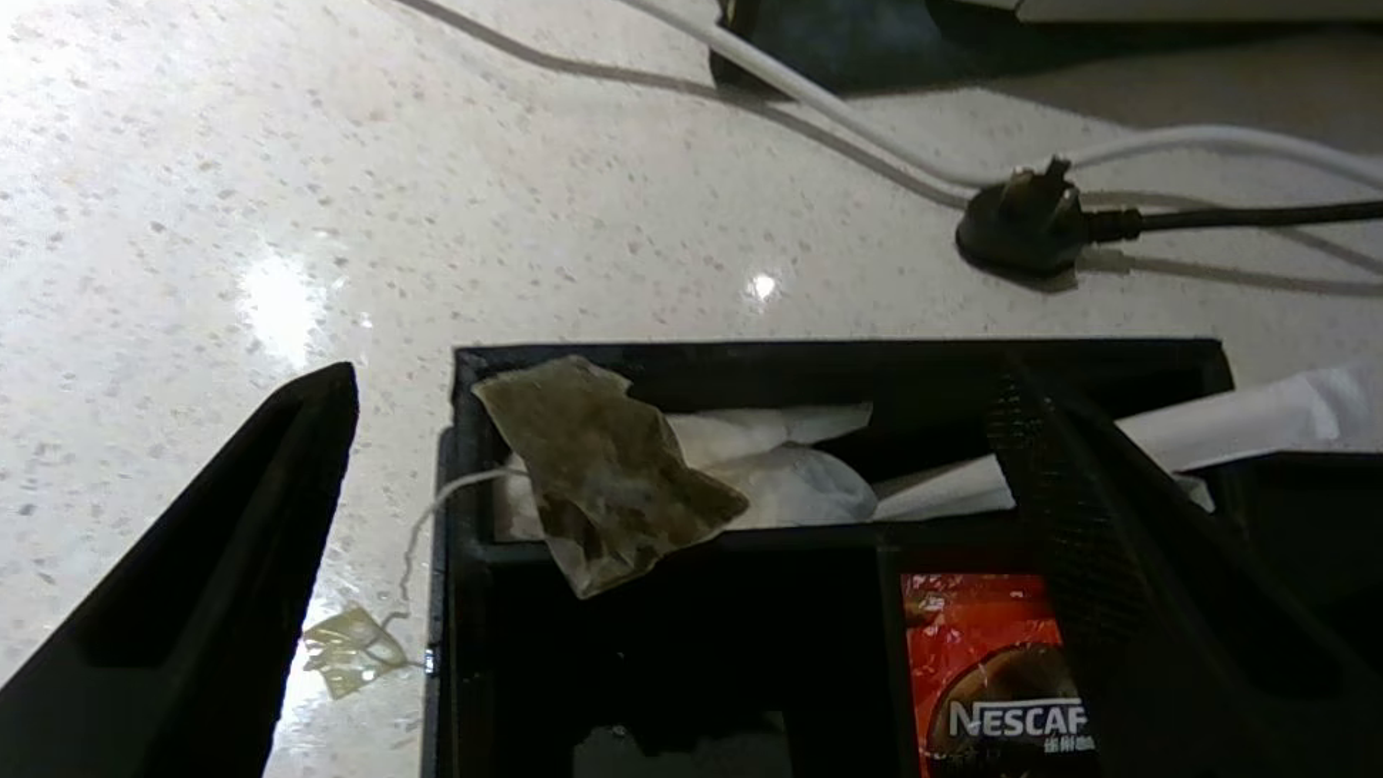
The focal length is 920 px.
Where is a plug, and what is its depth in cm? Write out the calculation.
Position in the image: (1020, 235)
Opposite edges: (1005, 183), (1039, 278)
Span in the image = sqrt((1039 - 1005)**2 + (278 - 183)**2) = 101 px
True span ~ 3.5 cm
Depth = focal length * true span / span in the image = 920 * 3.5 / 101 = 31.9 cm
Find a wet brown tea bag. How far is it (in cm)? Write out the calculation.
Position in the image: (628, 506)
Opposite edges: (564, 358), (663, 555)
Span in the image = sqrt((663 - 564)**2 + (555 - 358)**2) = 220 px
True span ~ 3.9 cm
Depth = focal length * true span / span in the image = 920 * 3.9 / 220 = 16.3 cm
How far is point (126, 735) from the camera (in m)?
0.071
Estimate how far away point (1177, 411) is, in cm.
19.2
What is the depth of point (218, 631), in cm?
8.2
